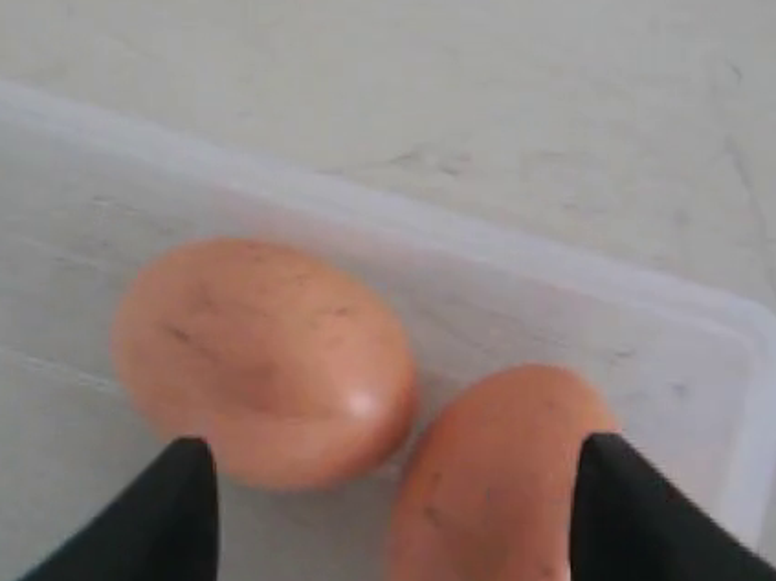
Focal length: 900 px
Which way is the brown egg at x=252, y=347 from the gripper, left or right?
left

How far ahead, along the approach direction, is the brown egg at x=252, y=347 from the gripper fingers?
approximately 3.9 cm

